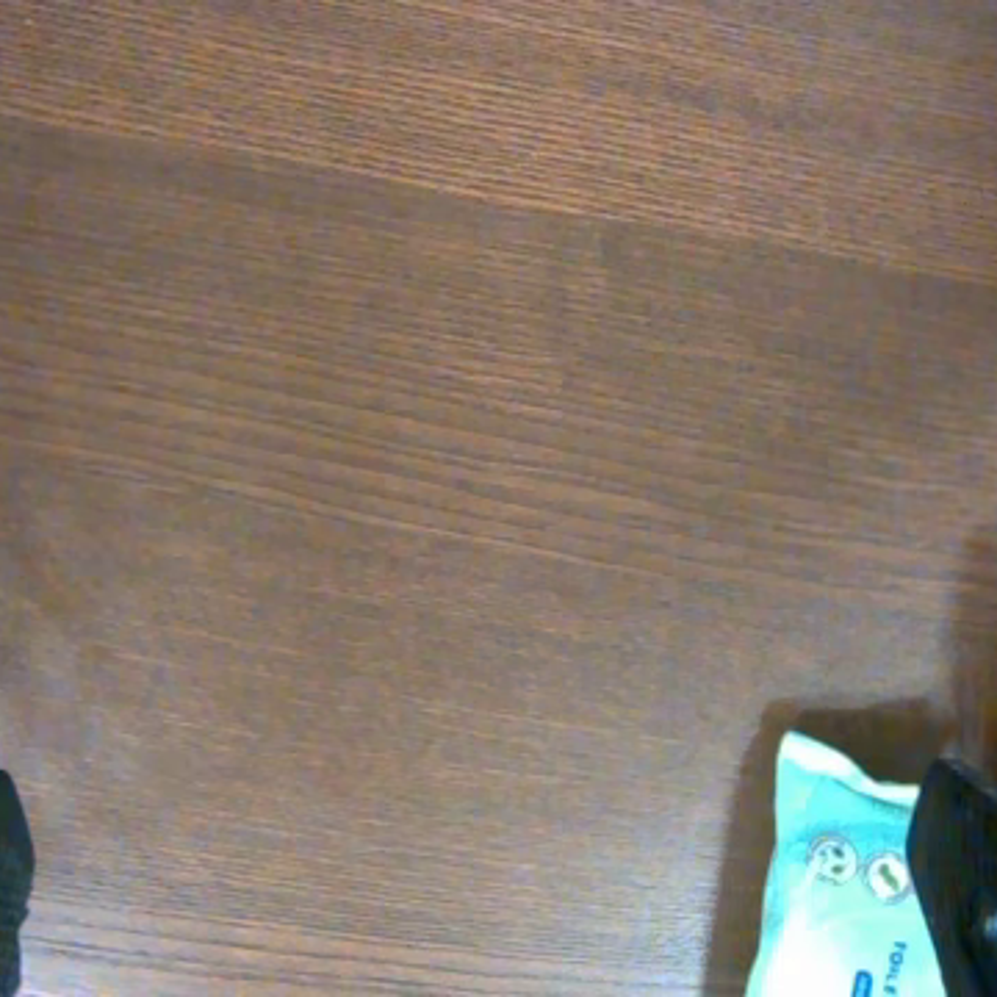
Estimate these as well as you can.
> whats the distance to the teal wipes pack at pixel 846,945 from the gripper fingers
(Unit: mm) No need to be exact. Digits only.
222
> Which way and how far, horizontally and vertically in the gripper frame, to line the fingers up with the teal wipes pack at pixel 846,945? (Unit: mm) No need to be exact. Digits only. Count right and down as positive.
(109, 161)
